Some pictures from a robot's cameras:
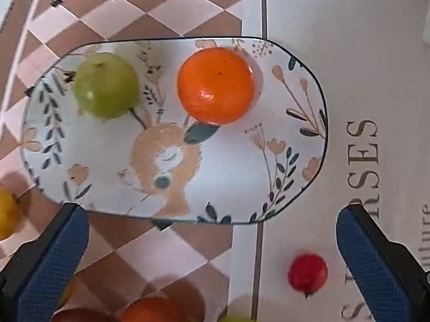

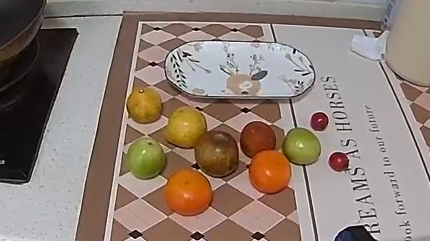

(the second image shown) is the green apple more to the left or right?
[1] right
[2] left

[2]

